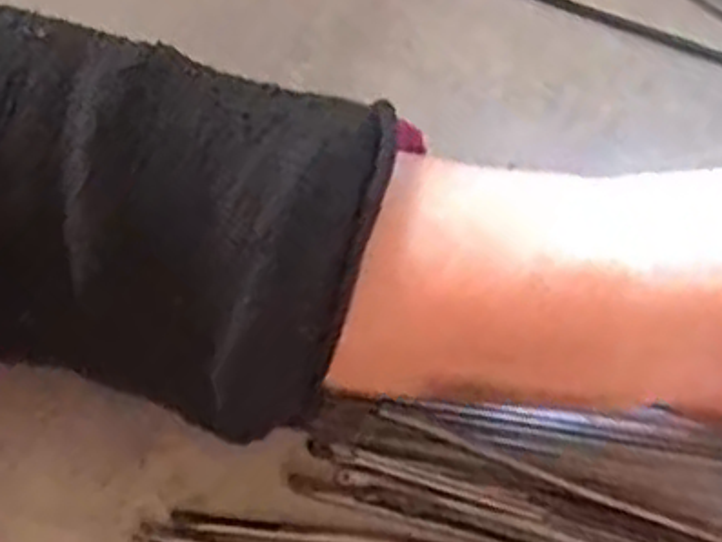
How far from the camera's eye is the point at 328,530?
261 millimetres

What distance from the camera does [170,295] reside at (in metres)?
0.207

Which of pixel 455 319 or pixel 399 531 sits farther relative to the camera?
pixel 399 531

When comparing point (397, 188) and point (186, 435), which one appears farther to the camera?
point (186, 435)

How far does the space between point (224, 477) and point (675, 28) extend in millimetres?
179

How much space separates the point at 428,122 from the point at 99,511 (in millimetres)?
132

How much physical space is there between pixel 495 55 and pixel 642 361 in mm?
137

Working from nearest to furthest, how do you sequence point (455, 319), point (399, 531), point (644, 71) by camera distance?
point (455, 319) → point (399, 531) → point (644, 71)

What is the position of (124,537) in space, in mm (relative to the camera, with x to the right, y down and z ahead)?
(-54, 61, 256)

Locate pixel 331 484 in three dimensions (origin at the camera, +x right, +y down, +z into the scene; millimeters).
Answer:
(-7, 50, 263)

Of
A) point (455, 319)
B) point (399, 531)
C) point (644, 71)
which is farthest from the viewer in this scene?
point (644, 71)

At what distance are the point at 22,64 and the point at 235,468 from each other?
0.109 m

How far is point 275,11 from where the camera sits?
1.037 feet

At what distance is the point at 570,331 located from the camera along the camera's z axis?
20.0 cm

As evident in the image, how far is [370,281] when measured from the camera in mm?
203

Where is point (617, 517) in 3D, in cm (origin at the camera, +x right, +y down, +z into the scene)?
(6.0, 5.8, 26.5)

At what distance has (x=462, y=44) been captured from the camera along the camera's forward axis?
31.6 cm

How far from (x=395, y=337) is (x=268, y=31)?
0.448 ft

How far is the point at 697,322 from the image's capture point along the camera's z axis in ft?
0.639

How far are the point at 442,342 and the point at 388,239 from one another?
22mm

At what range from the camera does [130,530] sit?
256mm

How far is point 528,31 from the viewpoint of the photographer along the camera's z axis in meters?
0.318
